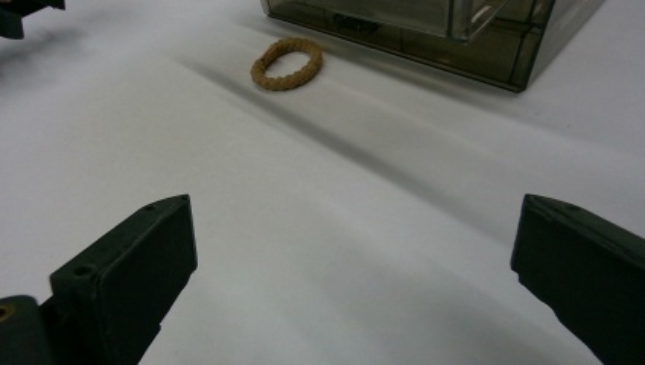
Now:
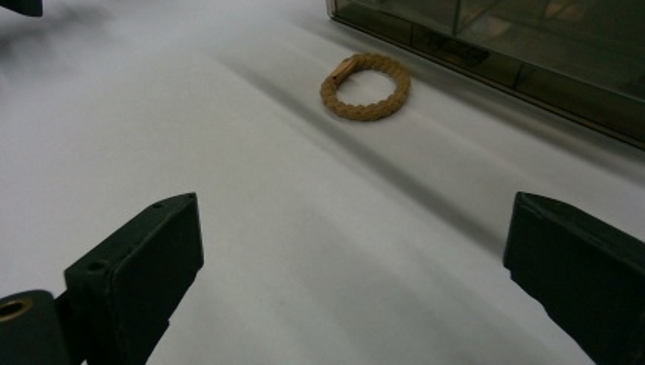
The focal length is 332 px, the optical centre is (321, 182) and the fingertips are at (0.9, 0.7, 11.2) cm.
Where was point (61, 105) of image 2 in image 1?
[43, 109]
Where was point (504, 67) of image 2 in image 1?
[391, 35]
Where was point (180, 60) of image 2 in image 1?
[142, 62]
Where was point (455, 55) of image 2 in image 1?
[357, 30]
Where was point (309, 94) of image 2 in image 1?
[244, 76]
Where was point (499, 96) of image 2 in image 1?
[391, 59]
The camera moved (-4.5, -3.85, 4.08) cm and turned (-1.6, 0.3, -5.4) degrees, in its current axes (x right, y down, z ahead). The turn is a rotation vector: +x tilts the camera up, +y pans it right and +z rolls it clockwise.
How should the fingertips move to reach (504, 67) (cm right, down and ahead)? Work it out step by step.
In image 1: (391, 35)
Lens distortion: small
With the camera's turn undone = (391, 35) rotated by (1.6, -0.3, 5.4) degrees = (404, 31)
Parallax in x = 404 - 504 = -100 px
Pixels from centre = 404 - 321 = 83 px
Depth = (focal length * move right - pixels from centre * move ahead) / parallax = (332 * (-4.5) - 83 * 4.08) / (-100) = (-1494 - 338.64) / (-100) = -1832.64 / (-100) = 18.3 cm
Right of the camera = (x - centre x) * depth / focal length = (504 - 321) * 18.3 / 332 = 10.1 cm
Down from the camera = (y - centre y) * depth / focal length = (67 - 182) * 18.3 / 332 = -6.3 cm
Offset = (right, down, depth) - fingertips = (10.1, -6.3, 18.3) - (0.9, 0.7, 11.2) = (9.2, -7.0, 7.1) cm
Between the fingers? no
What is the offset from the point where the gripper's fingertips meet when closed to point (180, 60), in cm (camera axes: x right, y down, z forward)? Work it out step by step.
In image 1: (142, 62)
Lens distortion: small
With the camera's turn undone = (142, 62) rotated by (1.6, -0.3, 5.4) degrees = (150, 34)
Parallax in x = 150 - 180 = -30 px
Pixels from centre = 150 - 321 = -171 px
Depth = (focal length * move right - pixels from centre * move ahead) / parallax = (332 * (-4.5) - (-171) * 4.08) / (-30) = (-1494 - (-697.68)) / (-30) = -796.32 / (-30) = 26.5 cm
Right of the camera: about -11.4 cm
Down from the camera: about -9.8 cm
Offset = (right, down, depth) - fingertips = (-11.4, -9.8, 26.5) - (0.9, 0.7, 11.2) = (-12.3, -10.5, 15.3) cm
Between the fingers? no
